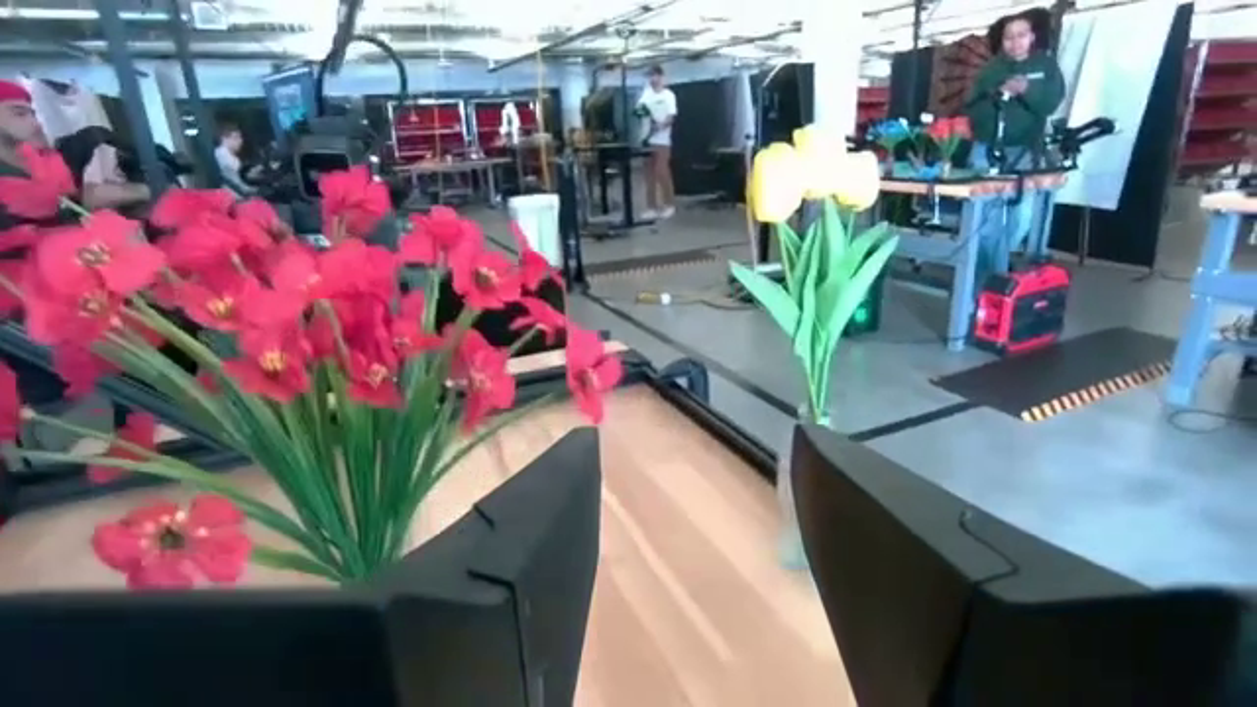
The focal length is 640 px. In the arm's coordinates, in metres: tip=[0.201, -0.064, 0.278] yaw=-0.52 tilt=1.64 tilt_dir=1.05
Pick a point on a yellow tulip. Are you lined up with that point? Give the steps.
Yellow tulip: pixel (774, 197)
Going straight down, the gripper lands: below the picture
Error right in the picture ≈ 0.080 m
Error up in the picture ≈ 0.299 m
Picture right, in the arm's axes = (cos(yaw), sin(yaw)) = (cos(-0.52), sin(-0.52)) = (0.868, -0.497)
Picture up, in the arm's axes = (-sin(yaw), cos(yaw)) = (0.497, 0.868)
Move = error right × picture right + error up × picture up = 0.080 × (0.868, -0.497) + 0.299 × (0.497, 0.868) = (0.218, 0.220) m
Target = tip + move = (0.201, -0.064) + (0.218, 0.220) = (0.419, 0.156) m
Length of the move = √(0.218² + 0.220²) = 0.310 m
Lined up (within 0.02 m)? 0.310 ≥ 0.02, so no
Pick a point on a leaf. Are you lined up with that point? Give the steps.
Leaf: pixel (766, 291)
Going straight down, the gripper lands: below the picture
Error right in the picture ≈ 0.078 m
Error up in the picture ≈ 0.307 m
Picture right, in the arm's axes = (cos(yaw), sin(yaw)) = (cos(-0.52), sin(-0.52)) = (0.868, -0.497)
Picture up, in the arm's axes = (-sin(yaw), cos(yaw)) = (0.497, 0.868)
Move = error right × picture right + error up × picture up = 0.078 × (0.868, -0.497) + 0.307 × (0.497, 0.868) = (0.220, 0.228) m
Target = tip + move = (0.201, -0.064) + (0.220, 0.228) = (0.421, 0.164) m
Length of the move = √(0.220² + 0.228²) = 0.317 m
Lined up (within 0.02 m)? 0.317 ≥ 0.02, so no
